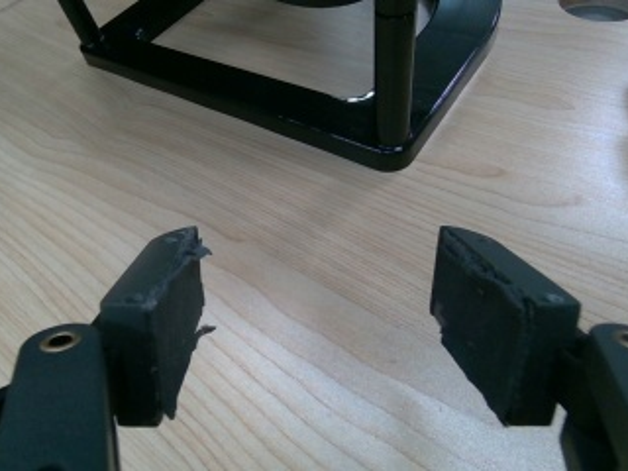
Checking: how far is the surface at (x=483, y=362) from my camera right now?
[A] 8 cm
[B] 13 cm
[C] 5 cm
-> A
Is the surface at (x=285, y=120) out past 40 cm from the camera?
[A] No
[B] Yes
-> A
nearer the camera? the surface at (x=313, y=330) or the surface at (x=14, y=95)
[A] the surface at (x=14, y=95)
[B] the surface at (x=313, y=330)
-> B
